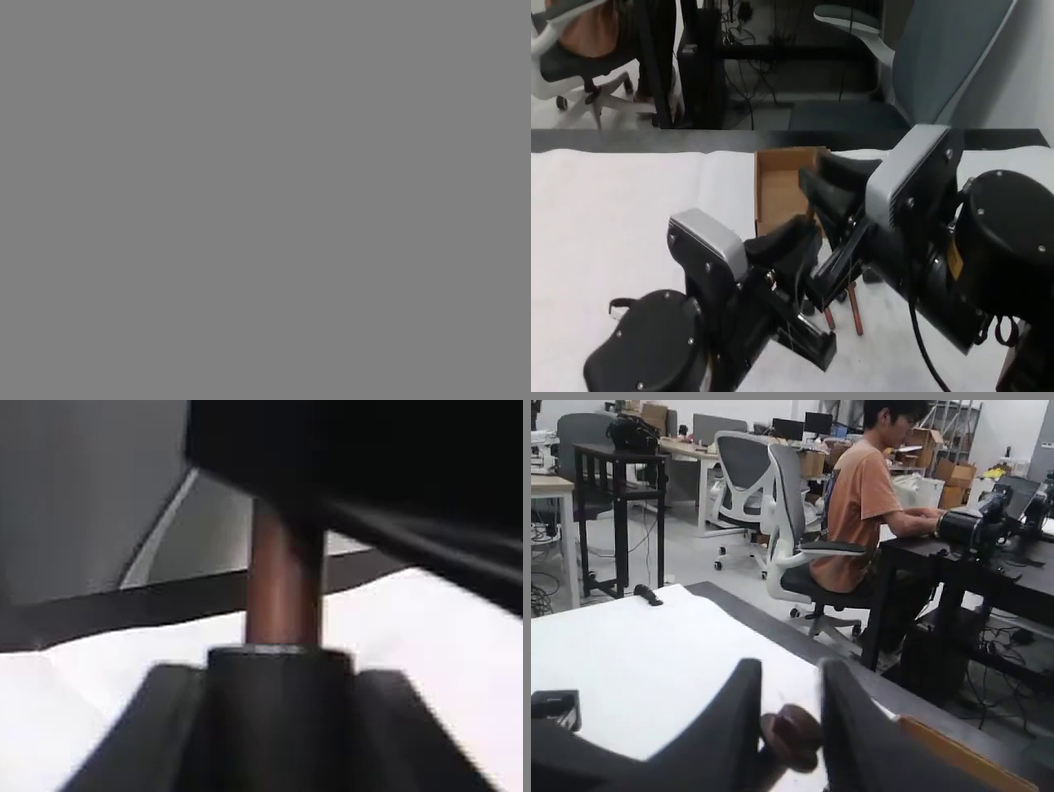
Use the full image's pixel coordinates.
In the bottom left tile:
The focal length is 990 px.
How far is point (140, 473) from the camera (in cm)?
91.6
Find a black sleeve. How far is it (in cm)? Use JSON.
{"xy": [272, 764], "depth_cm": 10.6}
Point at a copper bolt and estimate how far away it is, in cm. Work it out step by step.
Location: (280, 574)
Opposite edges: (282, 643), (287, 525)
Apparent size = sqrt((287 - 282)**2 + (643 - 525)**2) = 118 px
Physical size ~ 1.4 cm
Depth = focal length * physical size / apparent size = 990 * 1.4 / 118 = 11.7 cm
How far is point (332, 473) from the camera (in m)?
0.108
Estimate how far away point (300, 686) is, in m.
0.109
